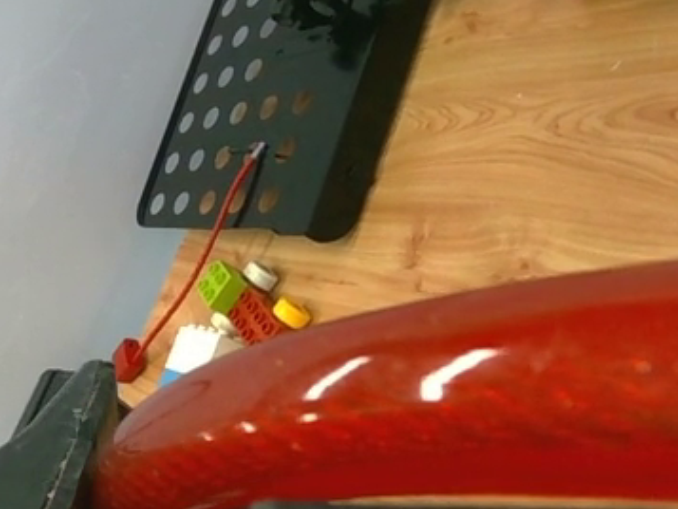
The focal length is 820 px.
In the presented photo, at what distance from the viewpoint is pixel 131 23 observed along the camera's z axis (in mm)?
826

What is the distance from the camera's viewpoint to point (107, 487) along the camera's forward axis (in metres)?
0.088

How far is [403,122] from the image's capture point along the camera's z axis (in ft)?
2.089

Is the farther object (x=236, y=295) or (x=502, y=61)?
(x=236, y=295)

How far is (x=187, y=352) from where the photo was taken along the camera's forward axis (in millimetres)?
655

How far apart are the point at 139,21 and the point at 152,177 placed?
0.170m

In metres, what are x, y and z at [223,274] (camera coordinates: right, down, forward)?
(-0.093, 0.016, 0.642)

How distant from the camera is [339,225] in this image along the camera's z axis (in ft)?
2.013

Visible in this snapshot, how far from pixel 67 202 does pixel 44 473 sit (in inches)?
29.81

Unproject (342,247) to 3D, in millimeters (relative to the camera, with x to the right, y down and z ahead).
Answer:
(0, -5, 625)

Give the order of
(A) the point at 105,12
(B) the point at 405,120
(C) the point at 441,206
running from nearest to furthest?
(C) the point at 441,206 → (B) the point at 405,120 → (A) the point at 105,12

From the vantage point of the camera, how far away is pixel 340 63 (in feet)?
2.146

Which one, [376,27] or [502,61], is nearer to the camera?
[502,61]

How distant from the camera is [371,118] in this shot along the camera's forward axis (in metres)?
0.633

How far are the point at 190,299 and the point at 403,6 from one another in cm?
30.7

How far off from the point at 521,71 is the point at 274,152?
0.199 metres

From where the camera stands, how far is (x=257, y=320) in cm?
61.5

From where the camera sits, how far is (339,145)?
61.4 centimetres

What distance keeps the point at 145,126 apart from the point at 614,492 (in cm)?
82.8

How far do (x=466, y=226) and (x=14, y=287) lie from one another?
1.523 feet

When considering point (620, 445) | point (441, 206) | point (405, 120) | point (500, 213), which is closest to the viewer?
point (620, 445)

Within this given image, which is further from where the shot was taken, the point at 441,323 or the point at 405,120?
the point at 405,120

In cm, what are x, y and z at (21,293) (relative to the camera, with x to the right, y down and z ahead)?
(-31.8, 3.9, 77.8)
